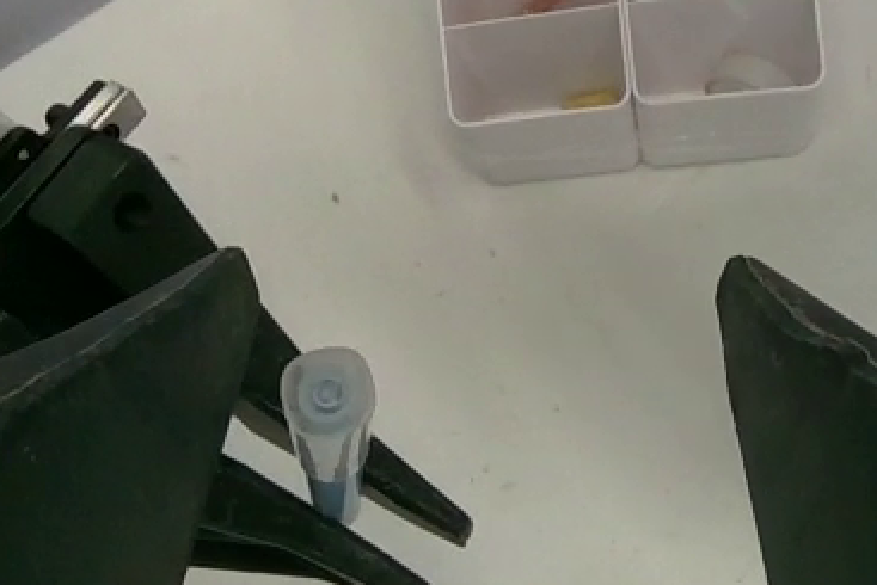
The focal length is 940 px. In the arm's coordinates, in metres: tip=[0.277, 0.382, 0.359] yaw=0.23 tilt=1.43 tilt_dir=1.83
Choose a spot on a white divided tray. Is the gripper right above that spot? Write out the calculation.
White divided tray: at (644, 39)
Spot straight below the gripper: (645, 576)
Offset right in the image: about 0.020 m
Offset up in the image: about 0.247 m
Image right, in the arm's axes = (cos(yaw), sin(yaw)) = (cos(0.23), sin(0.23)) = (0.974, 0.228)
Image up, in the arm's axes = (-sin(yaw), cos(yaw)) = (-0.228, 0.974)
Move = offset right * image right + offset up * image up = 0.020 * (0.974, 0.228) + 0.247 * (-0.228, 0.974) = (-0.037, 0.245) m
New position = tip + move = (0.277, 0.382) + (-0.037, 0.245) = (0.240, 0.627) m
Length of the move = sqrt((-0.037)^2 + 0.245^2) = 0.248 m
Lined up (within 0.02 m)? 0.248 >= 0.02, so no
